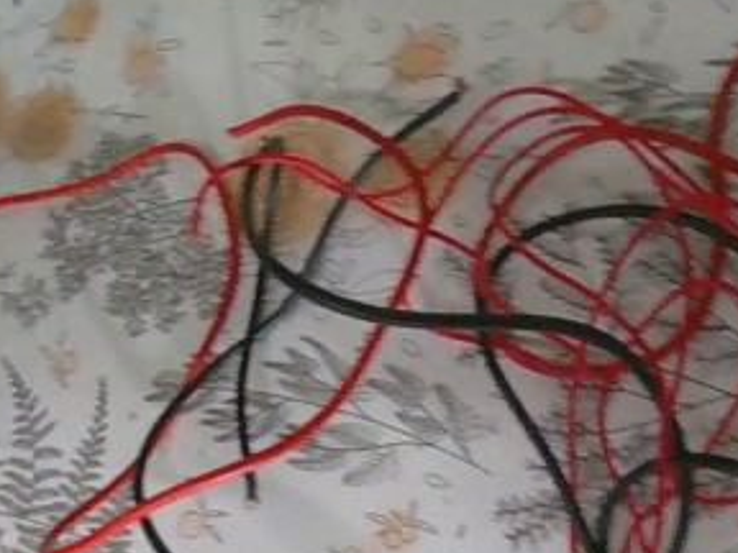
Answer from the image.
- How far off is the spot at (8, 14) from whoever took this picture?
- approximately 383 mm
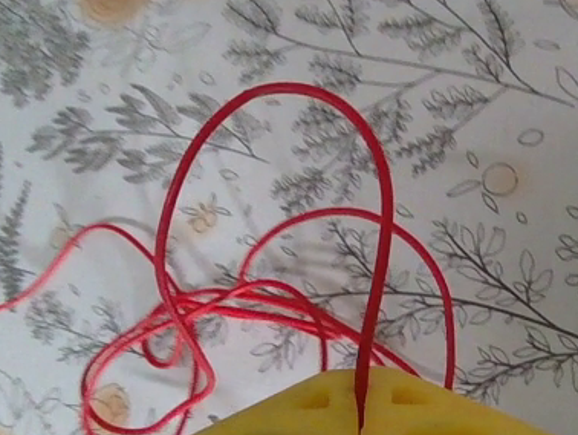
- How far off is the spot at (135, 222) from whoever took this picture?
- approximately 213 mm
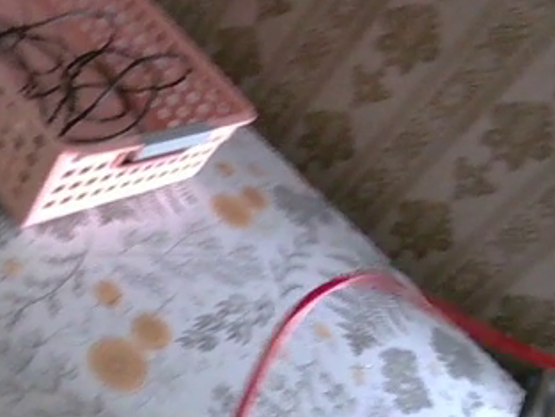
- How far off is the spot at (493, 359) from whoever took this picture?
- approximately 745 mm
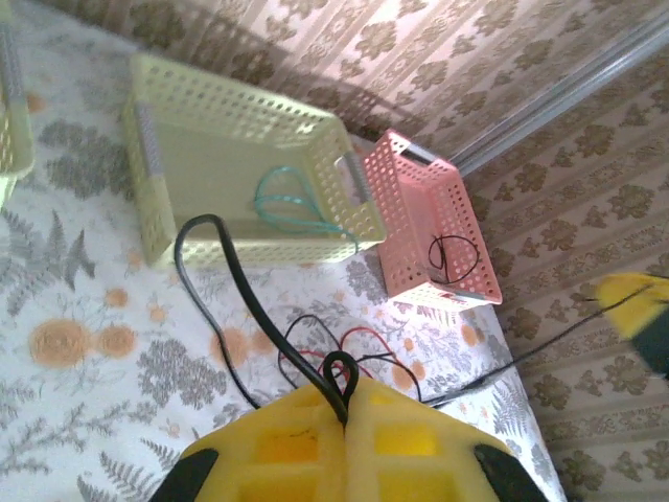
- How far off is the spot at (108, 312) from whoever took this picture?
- approximately 353 mm
